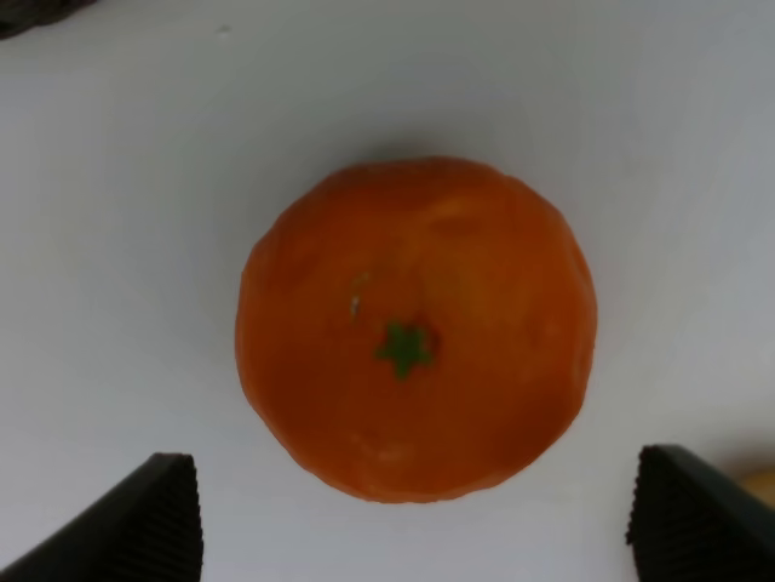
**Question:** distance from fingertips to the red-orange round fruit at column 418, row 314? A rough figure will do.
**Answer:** around 3 centimeters

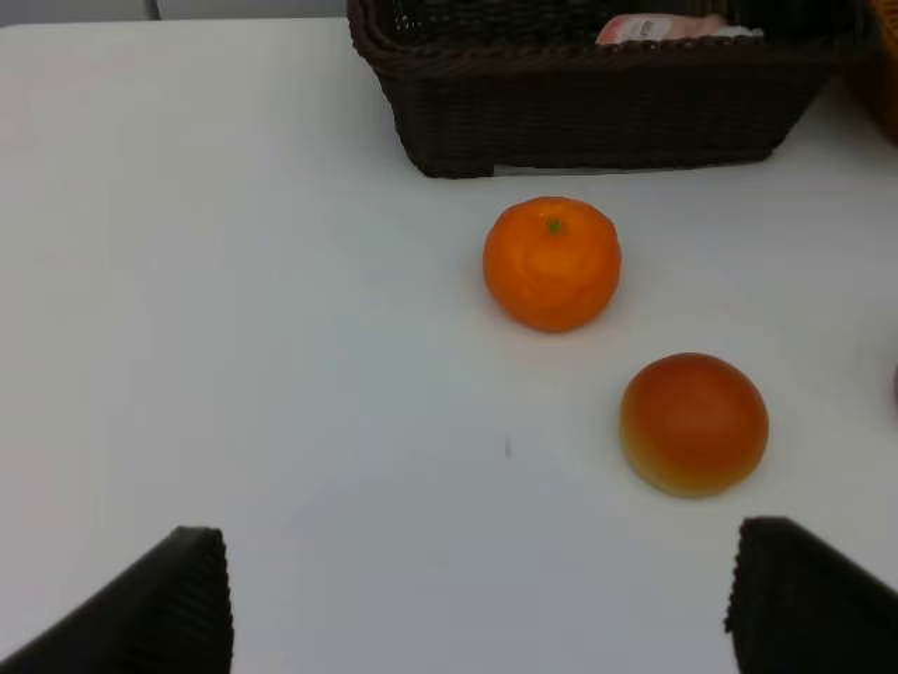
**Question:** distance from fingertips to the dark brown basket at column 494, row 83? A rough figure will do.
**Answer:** around 36 centimeters

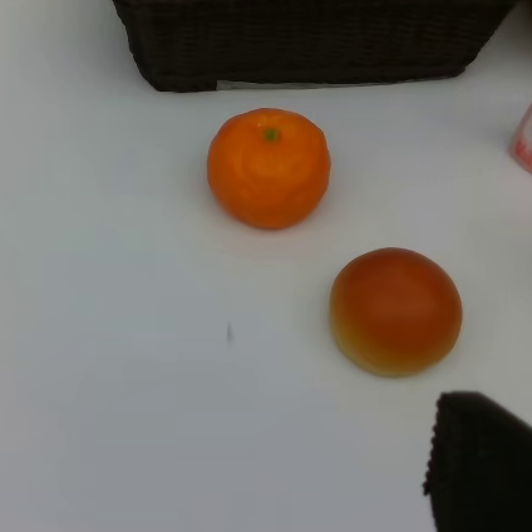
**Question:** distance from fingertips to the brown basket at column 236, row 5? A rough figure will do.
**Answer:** around 36 centimeters

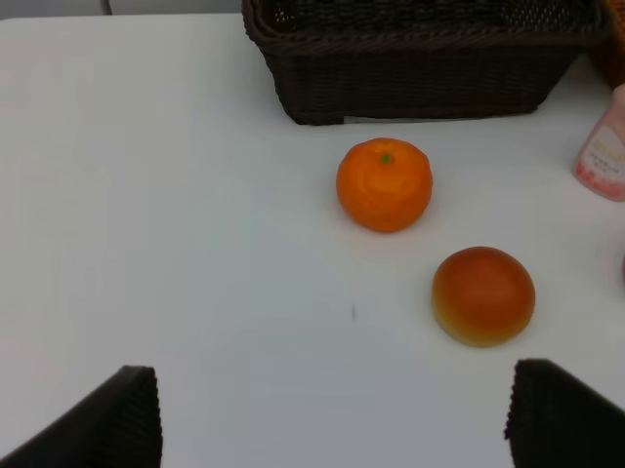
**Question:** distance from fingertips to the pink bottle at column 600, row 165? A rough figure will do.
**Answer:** around 39 centimeters

